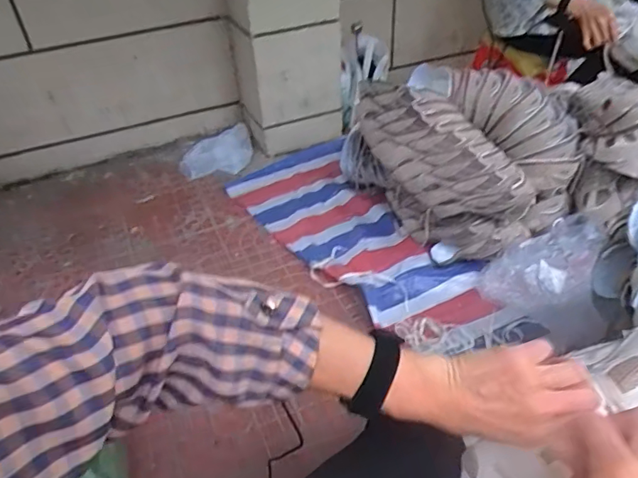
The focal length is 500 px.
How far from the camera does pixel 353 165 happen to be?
1.491m

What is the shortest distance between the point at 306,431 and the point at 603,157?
0.926 metres

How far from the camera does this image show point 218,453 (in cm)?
96.9

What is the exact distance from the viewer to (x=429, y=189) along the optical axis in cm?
119.8

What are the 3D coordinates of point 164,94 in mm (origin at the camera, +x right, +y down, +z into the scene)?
(-514, -483, 1661)

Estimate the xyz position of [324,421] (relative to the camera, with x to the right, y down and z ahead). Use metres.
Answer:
(0.012, 0.372, 1.016)

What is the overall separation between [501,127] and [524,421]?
1.032 m

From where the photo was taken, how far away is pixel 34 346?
0.850 feet

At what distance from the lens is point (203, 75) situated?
5.370 feet

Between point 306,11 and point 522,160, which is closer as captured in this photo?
point 522,160

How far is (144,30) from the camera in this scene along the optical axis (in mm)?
1472

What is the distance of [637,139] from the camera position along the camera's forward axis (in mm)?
1168

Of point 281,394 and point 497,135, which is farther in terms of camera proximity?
point 497,135

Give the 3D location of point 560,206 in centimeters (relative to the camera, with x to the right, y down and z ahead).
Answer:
(62.0, -8.5, 127.9)

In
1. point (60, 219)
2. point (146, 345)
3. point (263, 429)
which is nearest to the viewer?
point (146, 345)

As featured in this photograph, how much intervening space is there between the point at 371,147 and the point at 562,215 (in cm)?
51.7

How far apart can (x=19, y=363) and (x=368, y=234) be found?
1.199m

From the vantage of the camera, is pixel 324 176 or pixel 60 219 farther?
pixel 324 176

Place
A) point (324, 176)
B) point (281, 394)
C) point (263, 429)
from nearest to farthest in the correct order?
point (281, 394) → point (263, 429) → point (324, 176)

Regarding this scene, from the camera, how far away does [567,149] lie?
121.6 centimetres

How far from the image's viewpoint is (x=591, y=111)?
124.3 cm

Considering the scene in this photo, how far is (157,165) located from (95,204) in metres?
0.284

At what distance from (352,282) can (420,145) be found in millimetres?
371
